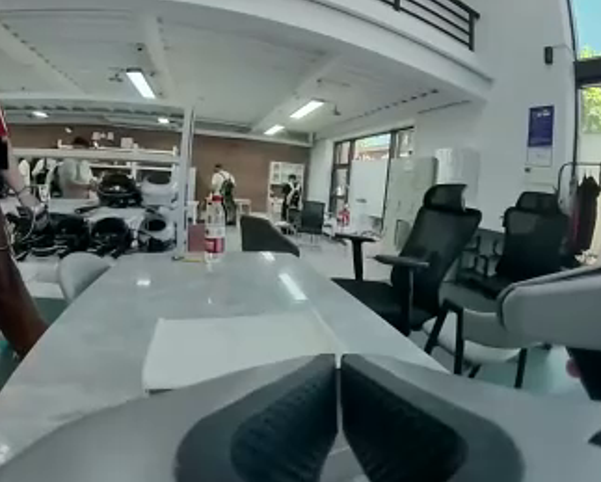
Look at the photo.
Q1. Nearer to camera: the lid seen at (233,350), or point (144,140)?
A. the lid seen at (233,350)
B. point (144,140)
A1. A.

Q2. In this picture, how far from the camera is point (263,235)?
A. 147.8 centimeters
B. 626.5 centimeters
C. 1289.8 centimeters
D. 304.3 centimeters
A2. A.

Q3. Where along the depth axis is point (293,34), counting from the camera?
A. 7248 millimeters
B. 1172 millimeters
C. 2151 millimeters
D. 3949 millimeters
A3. C.

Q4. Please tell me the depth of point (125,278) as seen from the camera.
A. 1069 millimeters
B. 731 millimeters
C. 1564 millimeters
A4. B.

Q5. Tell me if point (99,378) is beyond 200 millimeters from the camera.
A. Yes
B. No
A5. A.

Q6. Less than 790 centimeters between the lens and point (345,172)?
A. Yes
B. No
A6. A.

